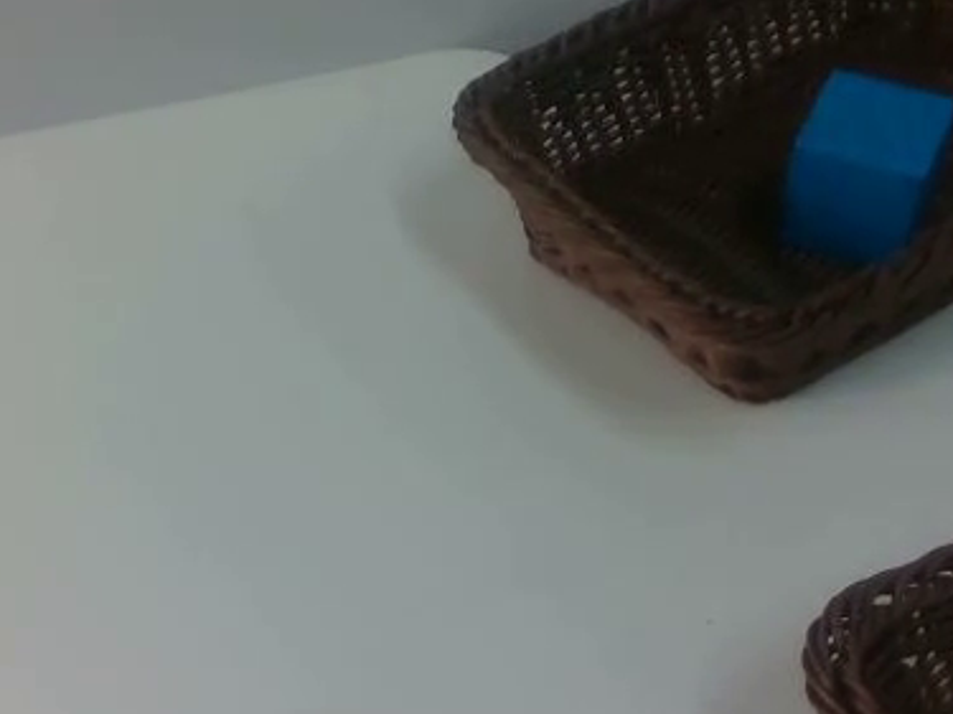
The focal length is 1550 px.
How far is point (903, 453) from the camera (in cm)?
57.4
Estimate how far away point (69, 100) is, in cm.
74.8
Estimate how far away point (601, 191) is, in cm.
66.5
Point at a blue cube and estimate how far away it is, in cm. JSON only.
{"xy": [867, 163], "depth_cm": 58.3}
